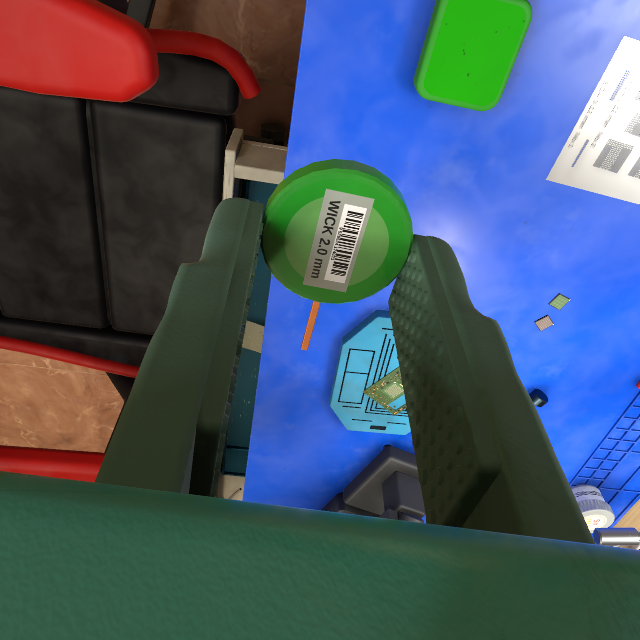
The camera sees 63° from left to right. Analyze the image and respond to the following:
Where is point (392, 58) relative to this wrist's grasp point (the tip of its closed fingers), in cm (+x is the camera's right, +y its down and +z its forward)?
(3.7, -11.8, 13.9)

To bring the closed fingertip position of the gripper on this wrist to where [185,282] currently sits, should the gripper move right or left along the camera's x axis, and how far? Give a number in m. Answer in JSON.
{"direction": "left", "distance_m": 0.026}

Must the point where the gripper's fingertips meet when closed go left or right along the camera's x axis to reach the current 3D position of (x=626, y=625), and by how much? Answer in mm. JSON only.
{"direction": "right", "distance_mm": 25}

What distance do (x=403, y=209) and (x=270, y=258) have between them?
34 mm

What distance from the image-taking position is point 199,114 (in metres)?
0.586

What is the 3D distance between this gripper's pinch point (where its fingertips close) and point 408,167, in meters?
0.197

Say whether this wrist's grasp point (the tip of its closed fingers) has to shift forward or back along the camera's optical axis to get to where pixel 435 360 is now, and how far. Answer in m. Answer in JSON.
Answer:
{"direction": "back", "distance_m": 0.044}

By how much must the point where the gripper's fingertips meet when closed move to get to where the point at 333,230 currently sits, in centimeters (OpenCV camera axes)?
(0.1, 0.3, -2.0)

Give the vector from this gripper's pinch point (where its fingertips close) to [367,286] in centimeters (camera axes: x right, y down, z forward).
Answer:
(1.0, 1.5, -1.1)

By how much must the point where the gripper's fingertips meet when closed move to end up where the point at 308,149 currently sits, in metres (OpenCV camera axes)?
(-0.009, -0.078, 0.170)

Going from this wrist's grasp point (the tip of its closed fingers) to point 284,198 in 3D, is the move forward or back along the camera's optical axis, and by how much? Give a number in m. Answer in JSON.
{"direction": "back", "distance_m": 0.025}

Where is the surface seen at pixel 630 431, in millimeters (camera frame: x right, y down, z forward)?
(279, 100, 471)

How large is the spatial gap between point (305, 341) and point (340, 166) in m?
0.055

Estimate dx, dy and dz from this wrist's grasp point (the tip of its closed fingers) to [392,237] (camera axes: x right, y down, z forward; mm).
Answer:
(15, 4, -19)

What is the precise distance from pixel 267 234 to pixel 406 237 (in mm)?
33

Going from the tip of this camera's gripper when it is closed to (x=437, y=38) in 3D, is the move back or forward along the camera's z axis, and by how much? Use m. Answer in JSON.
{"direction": "forward", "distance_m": 0.121}

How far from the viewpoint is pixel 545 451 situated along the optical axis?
0.079m

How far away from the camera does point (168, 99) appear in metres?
0.562

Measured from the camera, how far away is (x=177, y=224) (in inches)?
26.09

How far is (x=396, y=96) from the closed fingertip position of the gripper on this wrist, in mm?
187
